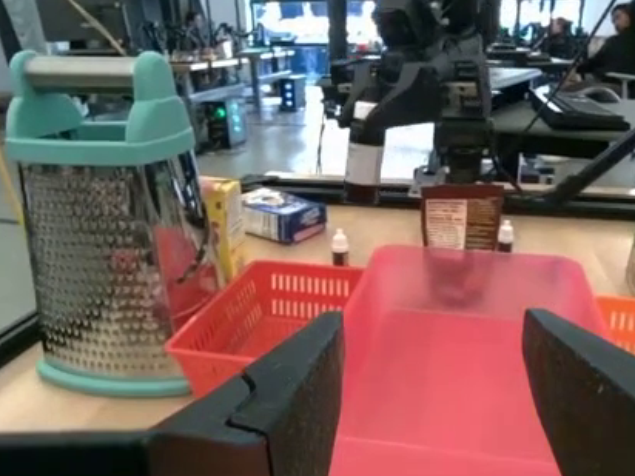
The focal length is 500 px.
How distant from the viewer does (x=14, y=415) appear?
398mm

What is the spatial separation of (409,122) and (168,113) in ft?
0.703

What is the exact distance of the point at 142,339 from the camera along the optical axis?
15.33 inches

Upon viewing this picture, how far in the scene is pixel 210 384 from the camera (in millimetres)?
366

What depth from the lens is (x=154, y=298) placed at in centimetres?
38.2

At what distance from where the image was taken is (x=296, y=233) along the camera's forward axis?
674 millimetres

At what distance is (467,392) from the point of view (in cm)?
37.4

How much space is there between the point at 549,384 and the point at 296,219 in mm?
590

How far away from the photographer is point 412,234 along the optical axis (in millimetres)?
678

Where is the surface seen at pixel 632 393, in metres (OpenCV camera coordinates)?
(0.043, 0.021, 0.062)

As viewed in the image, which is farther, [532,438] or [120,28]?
[120,28]

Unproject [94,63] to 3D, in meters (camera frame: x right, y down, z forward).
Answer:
(-0.152, -0.121, 0.367)

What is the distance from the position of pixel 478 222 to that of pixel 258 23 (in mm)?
4829

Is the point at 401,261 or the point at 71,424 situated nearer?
the point at 71,424

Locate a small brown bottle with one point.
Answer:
(506, 239)

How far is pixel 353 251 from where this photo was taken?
634 millimetres

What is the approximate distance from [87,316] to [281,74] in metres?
4.821

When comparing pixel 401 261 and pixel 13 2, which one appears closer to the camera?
pixel 401 261
